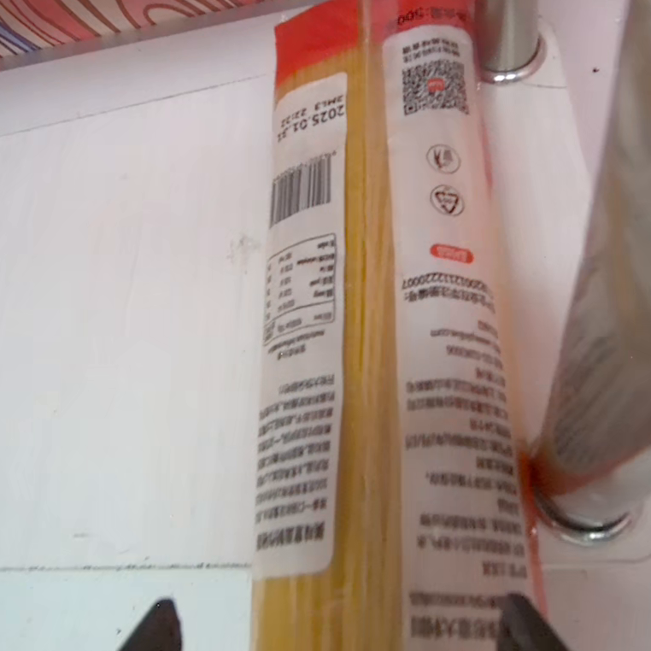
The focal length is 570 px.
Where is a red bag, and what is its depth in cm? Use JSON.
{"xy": [372, 321], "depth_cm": 16.1}
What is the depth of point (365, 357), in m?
0.157
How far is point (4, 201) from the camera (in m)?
0.280
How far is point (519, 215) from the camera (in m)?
0.202
